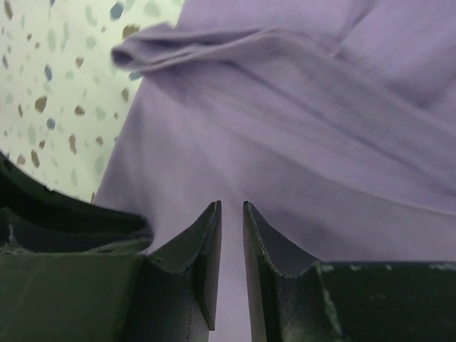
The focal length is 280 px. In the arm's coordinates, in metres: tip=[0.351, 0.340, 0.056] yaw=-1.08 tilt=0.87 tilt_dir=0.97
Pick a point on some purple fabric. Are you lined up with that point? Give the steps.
Purple fabric: at (283, 119)
Spot straight below the gripper: (258, 197)
Offset right in the image ≈ 0.017 m
Offset up in the image ≈ 0.047 m
Image right, in the arm's axes = (cos(yaw), sin(yaw)) = (cos(-1.08), sin(-1.08)) = (0.471, -0.882)
Image up, in the arm's axes = (-sin(yaw), cos(yaw)) = (0.882, 0.471)
Move = offset right * image right + offset up * image up = 0.017 * (0.471, -0.882) + 0.047 * (0.882, 0.471) = (0.049, 0.007) m
Goal = tip + move = (0.351, 0.340) + (0.049, 0.007) = (0.400, 0.347) m
Length of the move = sqrt(0.049^2 + 0.007^2) = 0.049 m
Lined up (within 0.02 m)? 0.049 >= 0.02, so no
